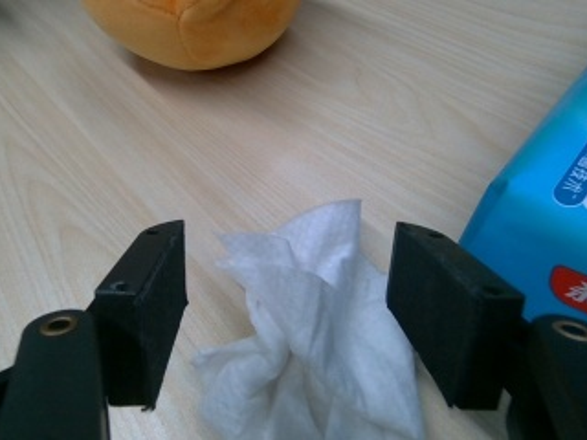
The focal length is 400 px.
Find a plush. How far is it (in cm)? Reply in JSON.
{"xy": [191, 33], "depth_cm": 19.6}
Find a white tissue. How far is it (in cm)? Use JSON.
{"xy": [310, 380], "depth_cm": 12.6}
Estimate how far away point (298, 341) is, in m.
0.12
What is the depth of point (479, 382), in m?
0.07
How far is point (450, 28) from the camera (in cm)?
24.4
